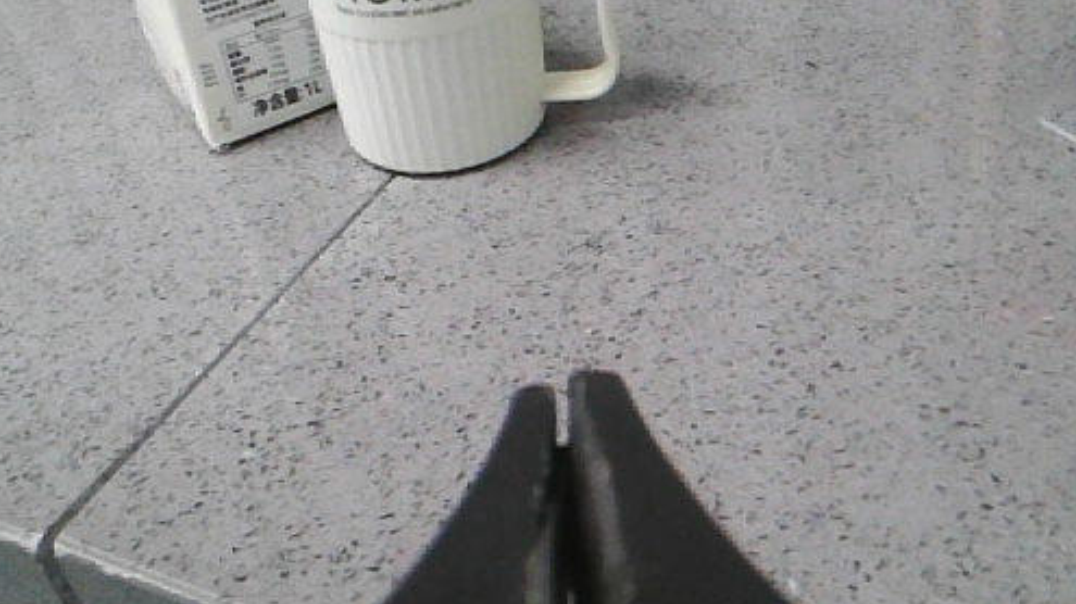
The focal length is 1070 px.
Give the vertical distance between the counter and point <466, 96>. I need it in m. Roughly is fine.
0.03 m
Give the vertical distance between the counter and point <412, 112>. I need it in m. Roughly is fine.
0.03 m
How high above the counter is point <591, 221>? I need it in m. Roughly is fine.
0.00 m
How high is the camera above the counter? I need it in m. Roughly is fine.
0.21 m
